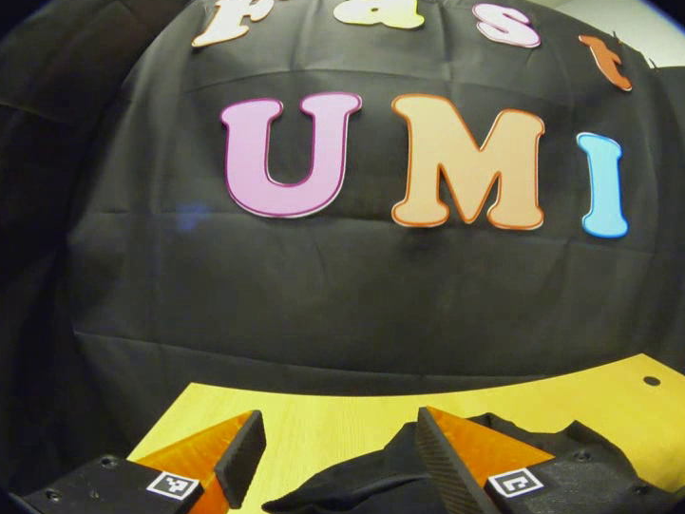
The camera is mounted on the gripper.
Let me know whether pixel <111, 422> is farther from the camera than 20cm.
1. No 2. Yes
2. Yes
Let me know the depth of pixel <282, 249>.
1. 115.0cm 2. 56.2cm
2. 56.2cm
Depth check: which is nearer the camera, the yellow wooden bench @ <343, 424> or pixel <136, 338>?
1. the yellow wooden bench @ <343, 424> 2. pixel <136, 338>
1. the yellow wooden bench @ <343, 424>
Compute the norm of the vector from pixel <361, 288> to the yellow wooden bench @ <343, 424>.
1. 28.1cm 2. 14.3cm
1. 28.1cm
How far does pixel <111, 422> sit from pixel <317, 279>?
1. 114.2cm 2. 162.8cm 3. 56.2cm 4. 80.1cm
4. 80.1cm
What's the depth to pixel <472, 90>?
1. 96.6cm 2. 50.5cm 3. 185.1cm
2. 50.5cm
